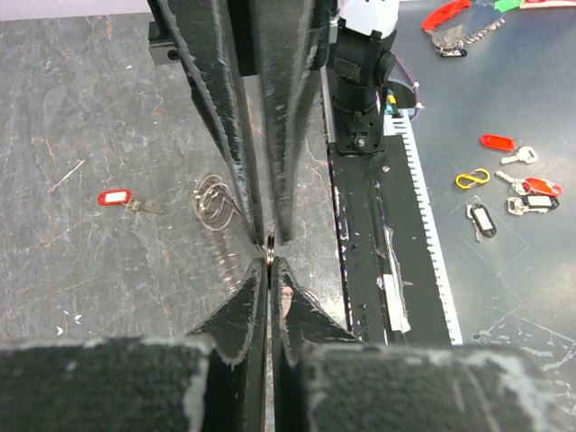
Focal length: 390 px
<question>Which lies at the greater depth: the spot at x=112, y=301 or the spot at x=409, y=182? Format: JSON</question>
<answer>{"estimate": "spot at x=409, y=182"}</answer>
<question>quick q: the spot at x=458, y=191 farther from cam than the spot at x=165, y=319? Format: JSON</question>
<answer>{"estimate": true}</answer>
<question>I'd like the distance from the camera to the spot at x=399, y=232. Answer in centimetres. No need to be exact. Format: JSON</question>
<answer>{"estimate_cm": 52}</answer>
